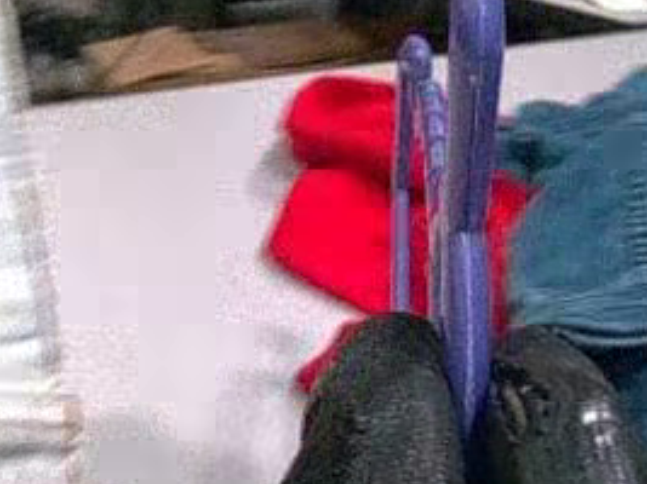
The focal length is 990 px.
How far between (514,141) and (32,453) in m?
0.27

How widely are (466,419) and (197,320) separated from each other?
0.32 metres

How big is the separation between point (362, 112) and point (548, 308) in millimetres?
284

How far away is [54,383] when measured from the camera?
20.9 cm

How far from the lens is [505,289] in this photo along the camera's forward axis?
33.5 centimetres

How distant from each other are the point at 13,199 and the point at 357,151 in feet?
0.91

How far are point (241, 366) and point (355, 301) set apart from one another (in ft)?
0.19

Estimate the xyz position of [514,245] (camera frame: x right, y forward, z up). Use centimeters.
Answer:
(7.0, 35.9, -0.2)

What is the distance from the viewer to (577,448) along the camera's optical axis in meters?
0.07

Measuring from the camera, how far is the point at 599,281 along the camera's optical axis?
0.31 metres

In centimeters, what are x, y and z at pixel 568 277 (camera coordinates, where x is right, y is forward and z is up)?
(8.1, 32.4, -1.2)

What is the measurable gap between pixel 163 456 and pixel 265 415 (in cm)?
3.7

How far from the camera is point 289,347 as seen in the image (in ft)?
1.23

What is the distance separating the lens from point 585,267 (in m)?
0.33

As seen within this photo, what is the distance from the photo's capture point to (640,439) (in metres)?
0.07

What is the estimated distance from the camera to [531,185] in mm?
407

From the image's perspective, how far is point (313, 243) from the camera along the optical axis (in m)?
0.44

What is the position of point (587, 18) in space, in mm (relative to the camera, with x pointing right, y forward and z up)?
(242, 905, 203)
